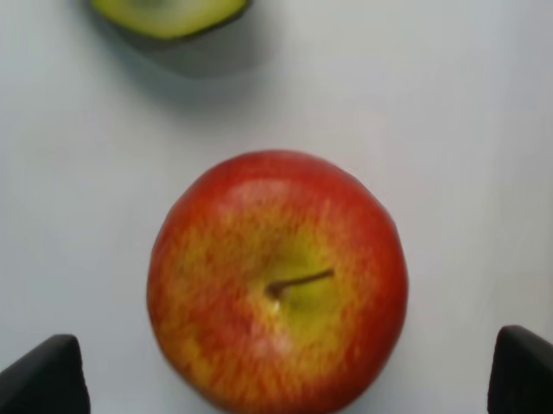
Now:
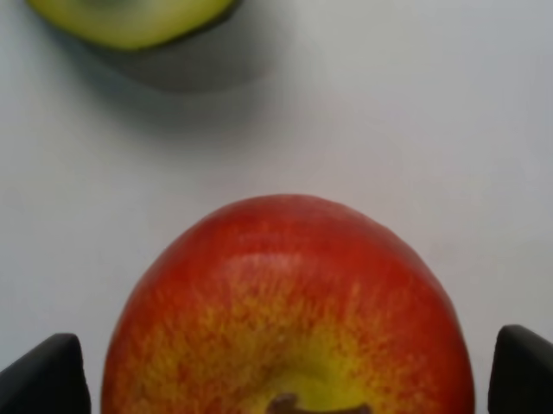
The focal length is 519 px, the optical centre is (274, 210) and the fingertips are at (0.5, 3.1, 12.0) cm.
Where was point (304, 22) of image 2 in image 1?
[295, 24]
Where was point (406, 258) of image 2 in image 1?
[361, 188]
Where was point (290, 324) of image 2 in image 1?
[282, 226]
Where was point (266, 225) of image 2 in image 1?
[267, 161]
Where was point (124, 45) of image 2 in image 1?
[161, 34]
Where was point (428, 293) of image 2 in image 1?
[375, 210]
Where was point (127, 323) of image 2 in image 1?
[169, 227]
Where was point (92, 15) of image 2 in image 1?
[137, 12]
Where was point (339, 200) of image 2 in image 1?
[316, 154]
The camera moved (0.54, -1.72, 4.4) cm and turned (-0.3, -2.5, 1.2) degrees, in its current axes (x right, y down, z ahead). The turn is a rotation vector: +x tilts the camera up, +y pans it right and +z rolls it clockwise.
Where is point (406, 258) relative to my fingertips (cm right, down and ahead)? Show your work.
Match in image 1: (361, 188)
Lens distortion: small
Without the rotation = (361, 188) rotated by (0.3, 2.5, -1.2) degrees = (384, 183)
Disparity in y = 183 - 258 = -75 px
Pixels from centre = 183 - 210 = -27 px
Depth = (focal length * move down - pixels from centre * move ahead) / disparity = (519 * (-1.72) - (-27) * 4.4) / (-75) = (-892.68 - (-118.8)) / (-75) = -773.88 / (-75) = 10.3 cm
Right of the camera = (x - centre x) * depth / focal length = (406 - 274) * 10.3 / 519 = 2.6 cm
Down from the camera = (y - centre y) * depth / focal length = (258 - 210) * 10.3 / 519 = 1.0 cm
Offset = (right, down, depth) - fingertips = (2.6, 1.0, 10.3) - (0.5, 3.1, 12.0) = (2.1, -2.1, -1.7) cm
Between the fingers? no
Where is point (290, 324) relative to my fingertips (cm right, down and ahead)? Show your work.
Match in image 1: (282, 226)
Lens distortion: small
Without the rotation = (282, 226) rotated by (0.3, 2.5, -1.2) degrees = (305, 223)
Disparity in y = 223 - 324 = -101 px
Pixels from centre = 223 - 210 = 13 px
Depth = (focal length * move down - pixels from centre * move ahead) / disparity = (519 * (-1.72) - 13 * 4.4) / (-101) = (-892.68 - 57.2) / (-101) = -949.88 / (-101) = 9.4 cm
Right of the camera = (x - centre x) * depth / focal length = (290 - 274) * 9.4 / 519 = 0.3 cm
Down from the camera = (y - centre y) * depth / focal length = (324 - 210) * 9.4 / 519 = 2.1 cm
Offset = (right, down, depth) - fingertips = (0.3, 2.1, 9.4) - (0.5, 3.1, 12.0) = (-0.2, -1.0, -2.6) cm
Between the fingers? no
